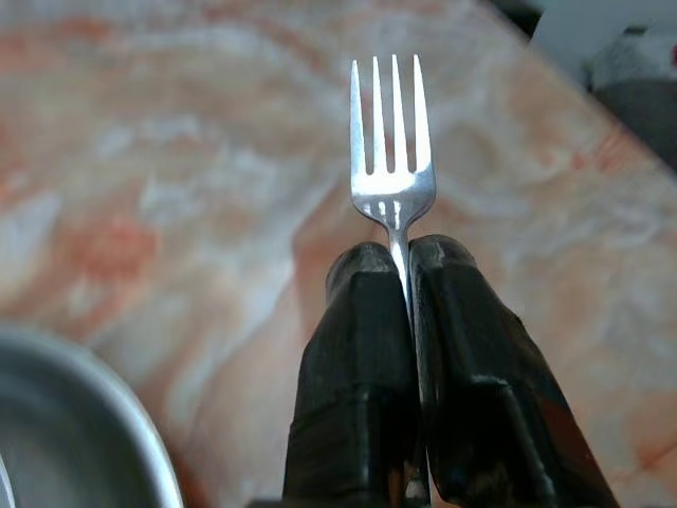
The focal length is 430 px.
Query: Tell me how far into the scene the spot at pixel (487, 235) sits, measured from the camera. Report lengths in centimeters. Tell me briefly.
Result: 23.3 cm or so.
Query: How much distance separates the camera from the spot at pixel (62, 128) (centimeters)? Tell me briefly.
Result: Roughly 27.3 cm.
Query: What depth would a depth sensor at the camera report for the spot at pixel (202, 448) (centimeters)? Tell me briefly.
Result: About 15.1 cm.
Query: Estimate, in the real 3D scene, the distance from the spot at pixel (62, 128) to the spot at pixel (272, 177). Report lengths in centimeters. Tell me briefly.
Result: Close to 14.6 cm.
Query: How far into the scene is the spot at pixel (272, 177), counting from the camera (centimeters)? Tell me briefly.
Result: 25.3 cm from the camera.
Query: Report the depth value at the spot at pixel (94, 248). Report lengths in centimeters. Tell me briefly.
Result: Maybe 20.9 cm.
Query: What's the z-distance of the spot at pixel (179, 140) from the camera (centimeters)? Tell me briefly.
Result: The camera is 27.1 cm from the spot at pixel (179, 140).
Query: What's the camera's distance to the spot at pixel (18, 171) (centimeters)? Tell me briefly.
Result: Around 24.3 cm.
